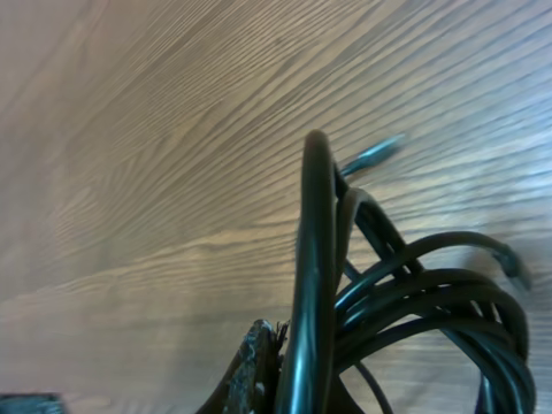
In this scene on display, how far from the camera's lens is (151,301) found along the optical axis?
0.43 metres

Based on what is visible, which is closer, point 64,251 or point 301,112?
point 301,112

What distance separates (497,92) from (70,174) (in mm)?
563

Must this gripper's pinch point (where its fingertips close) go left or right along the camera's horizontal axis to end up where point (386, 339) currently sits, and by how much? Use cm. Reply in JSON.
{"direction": "right", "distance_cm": 2.9}

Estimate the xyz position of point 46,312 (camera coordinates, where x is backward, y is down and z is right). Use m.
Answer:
(-0.622, 0.172, -0.374)

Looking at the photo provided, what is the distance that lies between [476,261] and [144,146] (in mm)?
365

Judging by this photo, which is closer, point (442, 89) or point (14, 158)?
point (442, 89)

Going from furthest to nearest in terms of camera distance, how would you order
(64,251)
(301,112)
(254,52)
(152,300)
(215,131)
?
(64,251), (152,300), (215,131), (254,52), (301,112)

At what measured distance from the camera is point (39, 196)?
0.64 m

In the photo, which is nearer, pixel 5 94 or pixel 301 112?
pixel 301 112

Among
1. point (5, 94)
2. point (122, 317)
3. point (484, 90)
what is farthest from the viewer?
point (5, 94)

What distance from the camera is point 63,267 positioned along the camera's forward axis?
579 mm

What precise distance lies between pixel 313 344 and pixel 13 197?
2.786 feet

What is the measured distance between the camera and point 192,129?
0.38 metres

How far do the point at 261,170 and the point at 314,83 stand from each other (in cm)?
8.4

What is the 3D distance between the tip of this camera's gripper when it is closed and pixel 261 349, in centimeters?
2.0

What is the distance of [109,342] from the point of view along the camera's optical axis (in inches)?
19.13

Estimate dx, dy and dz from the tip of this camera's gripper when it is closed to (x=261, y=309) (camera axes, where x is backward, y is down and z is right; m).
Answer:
(-0.224, 0.053, -0.016)

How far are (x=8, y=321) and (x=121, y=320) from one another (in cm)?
44.1

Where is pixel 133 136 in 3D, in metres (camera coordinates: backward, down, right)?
(-0.452, -0.085, -0.169)

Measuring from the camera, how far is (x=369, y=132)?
0.26 meters

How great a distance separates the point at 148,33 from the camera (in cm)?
43.3

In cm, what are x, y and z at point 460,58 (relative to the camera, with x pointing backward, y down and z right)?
(-21.7, -8.9, 11.0)

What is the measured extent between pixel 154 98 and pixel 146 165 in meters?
0.08

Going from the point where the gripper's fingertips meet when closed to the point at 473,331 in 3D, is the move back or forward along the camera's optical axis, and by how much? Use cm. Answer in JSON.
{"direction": "forward", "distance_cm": 1.9}

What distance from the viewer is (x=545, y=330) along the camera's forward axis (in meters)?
0.19

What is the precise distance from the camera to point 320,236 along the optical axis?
0.229 feet
